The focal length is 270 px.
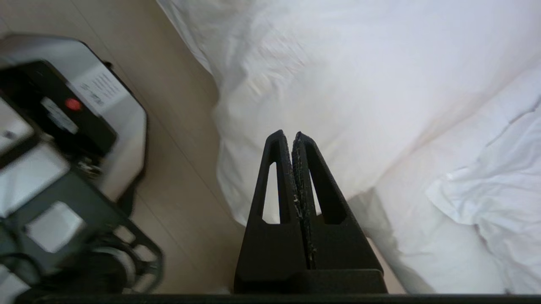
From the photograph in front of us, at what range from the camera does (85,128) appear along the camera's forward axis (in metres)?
0.67

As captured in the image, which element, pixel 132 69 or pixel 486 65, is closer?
pixel 486 65

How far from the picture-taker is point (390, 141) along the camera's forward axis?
46.5 centimetres

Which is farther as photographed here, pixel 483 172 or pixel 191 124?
pixel 191 124

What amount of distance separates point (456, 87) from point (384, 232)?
336mm

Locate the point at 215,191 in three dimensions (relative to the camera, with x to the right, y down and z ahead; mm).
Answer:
(-204, 141, 1006)

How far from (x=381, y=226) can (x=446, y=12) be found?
1.522 feet

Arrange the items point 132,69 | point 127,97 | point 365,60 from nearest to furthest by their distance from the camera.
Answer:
point 365,60 < point 127,97 < point 132,69

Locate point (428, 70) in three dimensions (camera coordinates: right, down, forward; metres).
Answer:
(0.288, -0.151, 0.495)

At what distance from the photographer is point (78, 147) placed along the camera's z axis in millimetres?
660

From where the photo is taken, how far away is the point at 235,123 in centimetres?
58.5

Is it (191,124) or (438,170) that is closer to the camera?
(438,170)

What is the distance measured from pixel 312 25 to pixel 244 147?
0.27 m

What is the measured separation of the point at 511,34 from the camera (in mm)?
591

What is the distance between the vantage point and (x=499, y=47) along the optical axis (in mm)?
567

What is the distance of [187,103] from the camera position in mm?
997

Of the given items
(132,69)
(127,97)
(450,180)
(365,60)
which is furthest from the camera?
(132,69)

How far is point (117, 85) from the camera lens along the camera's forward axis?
2.378ft

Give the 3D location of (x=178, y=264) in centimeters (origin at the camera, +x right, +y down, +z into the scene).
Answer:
(-32.8, 39.4, 96.5)

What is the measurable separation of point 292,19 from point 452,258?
0.61 metres

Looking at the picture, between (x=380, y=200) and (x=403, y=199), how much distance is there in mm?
47

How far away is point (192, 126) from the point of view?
3.268 ft

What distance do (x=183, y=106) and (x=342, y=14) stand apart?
681 millimetres
